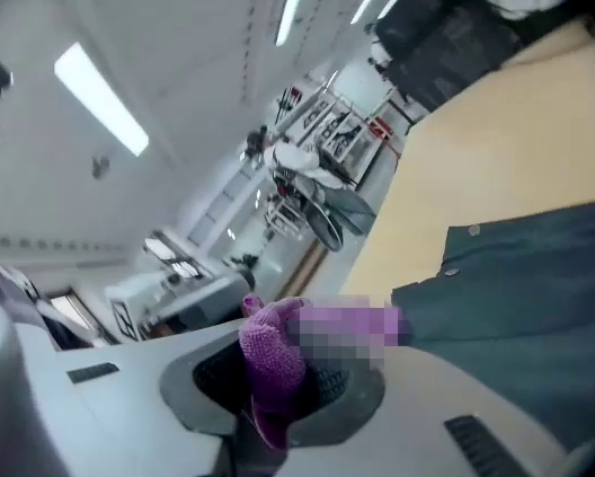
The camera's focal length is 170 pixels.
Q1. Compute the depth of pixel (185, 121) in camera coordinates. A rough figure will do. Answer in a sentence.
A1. Looking through the camera, pixel (185, 121) is about 1.9 m away.

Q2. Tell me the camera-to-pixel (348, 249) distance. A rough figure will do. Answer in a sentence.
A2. Along the camera's viewing axis, pixel (348, 249) is 2.2 m out.

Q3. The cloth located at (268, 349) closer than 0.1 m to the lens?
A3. yes

